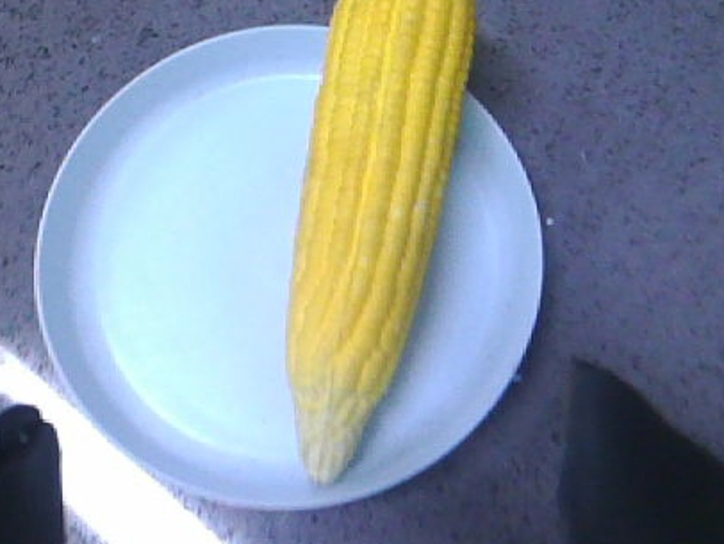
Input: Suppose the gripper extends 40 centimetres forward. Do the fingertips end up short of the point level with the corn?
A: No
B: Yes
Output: A
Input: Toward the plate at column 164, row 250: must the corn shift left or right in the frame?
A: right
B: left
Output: B
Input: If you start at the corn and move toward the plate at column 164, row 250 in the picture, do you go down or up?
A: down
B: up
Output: A
